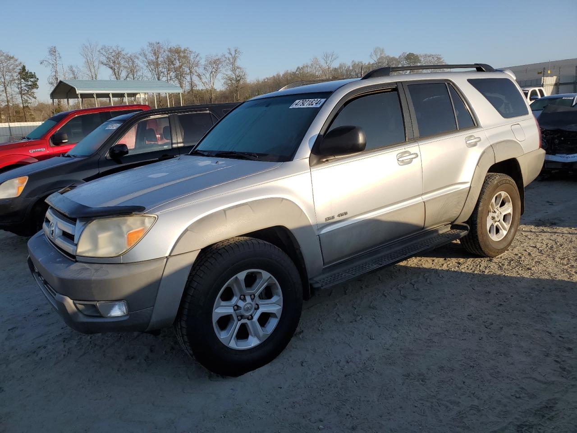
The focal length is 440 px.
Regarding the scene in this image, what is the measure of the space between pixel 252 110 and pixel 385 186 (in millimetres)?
1512

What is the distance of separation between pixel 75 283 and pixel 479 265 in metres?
3.87

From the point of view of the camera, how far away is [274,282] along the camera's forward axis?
10.0ft

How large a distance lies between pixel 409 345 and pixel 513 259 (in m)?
2.22

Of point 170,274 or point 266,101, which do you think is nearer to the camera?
point 170,274

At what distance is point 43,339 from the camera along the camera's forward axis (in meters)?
3.66

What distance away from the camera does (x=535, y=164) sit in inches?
200

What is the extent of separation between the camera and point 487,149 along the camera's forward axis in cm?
444

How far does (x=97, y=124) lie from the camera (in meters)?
8.70

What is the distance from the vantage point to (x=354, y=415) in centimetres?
255

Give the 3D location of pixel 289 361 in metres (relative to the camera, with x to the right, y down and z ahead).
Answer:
(0.01, 1.03, 3.14)

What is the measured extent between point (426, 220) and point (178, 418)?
2672 mm

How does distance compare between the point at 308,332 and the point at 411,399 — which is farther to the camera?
the point at 308,332

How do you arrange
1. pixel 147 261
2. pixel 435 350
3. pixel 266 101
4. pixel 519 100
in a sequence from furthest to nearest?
pixel 519 100
pixel 266 101
pixel 435 350
pixel 147 261

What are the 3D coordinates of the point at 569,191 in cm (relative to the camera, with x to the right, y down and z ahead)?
(501, -44, 786)

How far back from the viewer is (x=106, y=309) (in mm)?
2633

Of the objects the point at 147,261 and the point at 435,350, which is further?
the point at 435,350

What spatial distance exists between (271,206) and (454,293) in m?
2.05

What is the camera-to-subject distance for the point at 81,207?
9.56 feet

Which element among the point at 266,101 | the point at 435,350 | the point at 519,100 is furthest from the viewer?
the point at 519,100

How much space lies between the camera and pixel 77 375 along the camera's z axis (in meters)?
3.15

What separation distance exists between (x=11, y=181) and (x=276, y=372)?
15.5 ft

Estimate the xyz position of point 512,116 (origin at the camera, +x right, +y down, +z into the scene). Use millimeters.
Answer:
(2464, -1099, 4859)
